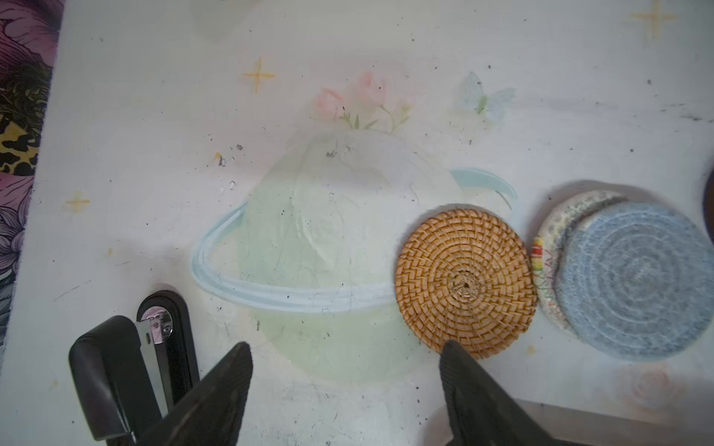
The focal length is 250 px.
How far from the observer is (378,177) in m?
0.209

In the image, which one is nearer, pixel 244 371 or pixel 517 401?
pixel 244 371

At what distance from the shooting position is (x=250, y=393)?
0.678 ft

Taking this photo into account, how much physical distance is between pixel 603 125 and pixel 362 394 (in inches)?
10.93

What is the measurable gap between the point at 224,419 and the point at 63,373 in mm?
261

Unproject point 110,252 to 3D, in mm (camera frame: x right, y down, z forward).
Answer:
(-212, 32, 223)

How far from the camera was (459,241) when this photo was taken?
19.6cm

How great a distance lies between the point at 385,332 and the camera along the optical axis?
0.662ft

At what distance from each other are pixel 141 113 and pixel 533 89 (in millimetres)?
342

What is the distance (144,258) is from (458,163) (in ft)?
0.918

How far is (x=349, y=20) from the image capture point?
22.0 cm

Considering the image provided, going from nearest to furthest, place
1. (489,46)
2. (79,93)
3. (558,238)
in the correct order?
(558,238) → (489,46) → (79,93)

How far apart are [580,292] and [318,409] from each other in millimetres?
214

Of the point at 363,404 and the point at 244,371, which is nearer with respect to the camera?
the point at 244,371

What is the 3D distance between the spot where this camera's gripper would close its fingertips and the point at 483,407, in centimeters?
4.6

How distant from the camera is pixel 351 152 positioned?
0.212 m

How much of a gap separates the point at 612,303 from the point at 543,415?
9.3 centimetres

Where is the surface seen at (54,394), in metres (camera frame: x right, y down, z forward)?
(-0.255, 0.147, 0.218)

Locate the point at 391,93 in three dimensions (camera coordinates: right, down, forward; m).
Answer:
(0.037, -0.096, 0.213)

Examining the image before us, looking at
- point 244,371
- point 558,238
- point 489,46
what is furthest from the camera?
point 489,46

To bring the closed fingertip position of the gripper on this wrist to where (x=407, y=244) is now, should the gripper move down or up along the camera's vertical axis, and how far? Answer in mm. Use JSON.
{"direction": "up", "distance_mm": 29}

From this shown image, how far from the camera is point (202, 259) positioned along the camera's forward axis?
0.216 m

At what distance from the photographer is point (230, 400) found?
7.8 cm

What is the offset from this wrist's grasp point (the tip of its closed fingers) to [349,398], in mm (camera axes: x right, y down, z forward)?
(2, 87, 107)

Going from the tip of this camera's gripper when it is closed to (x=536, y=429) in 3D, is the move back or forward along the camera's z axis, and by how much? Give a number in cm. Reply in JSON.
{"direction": "back", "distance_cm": 3.6}

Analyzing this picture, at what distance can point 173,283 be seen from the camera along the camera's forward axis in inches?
8.54
